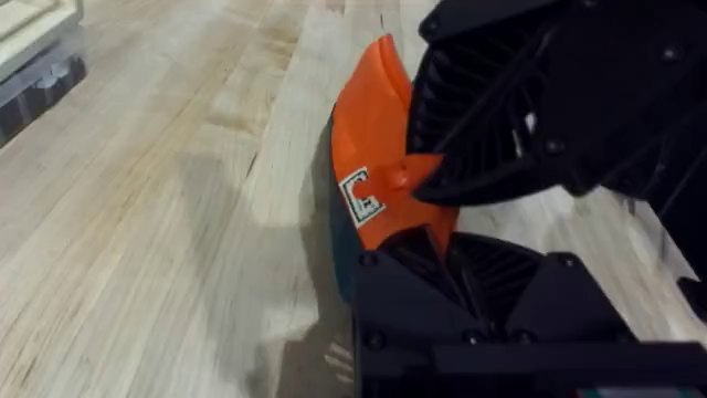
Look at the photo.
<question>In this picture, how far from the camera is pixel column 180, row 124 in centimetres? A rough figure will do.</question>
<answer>30 centimetres</answer>
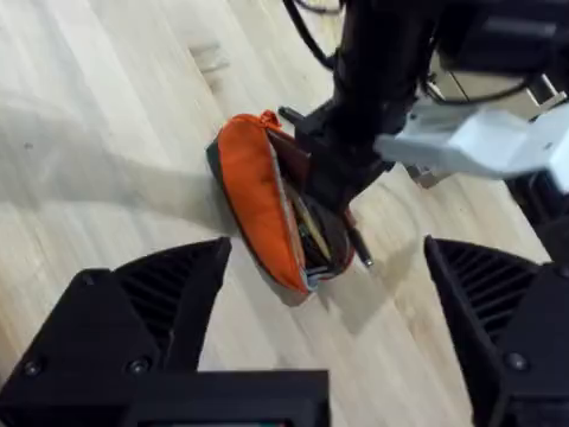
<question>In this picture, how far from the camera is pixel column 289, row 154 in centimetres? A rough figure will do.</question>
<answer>50 centimetres</answer>
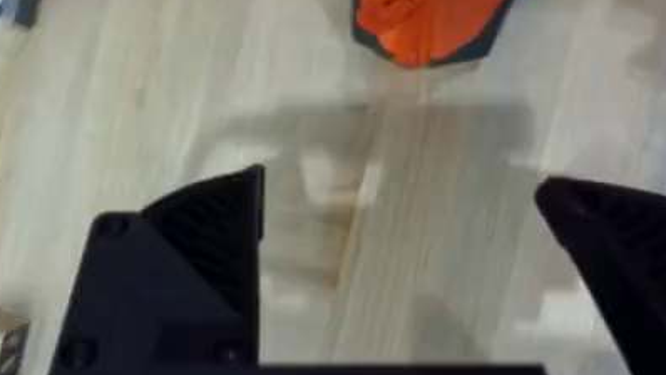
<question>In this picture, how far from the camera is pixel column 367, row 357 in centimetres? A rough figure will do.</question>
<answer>36 centimetres</answer>
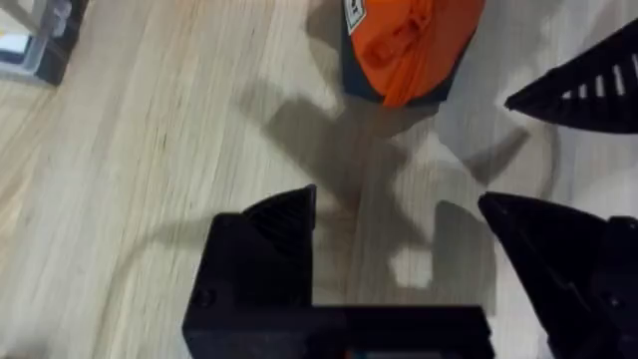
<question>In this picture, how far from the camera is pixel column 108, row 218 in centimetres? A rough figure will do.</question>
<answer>25 centimetres</answer>
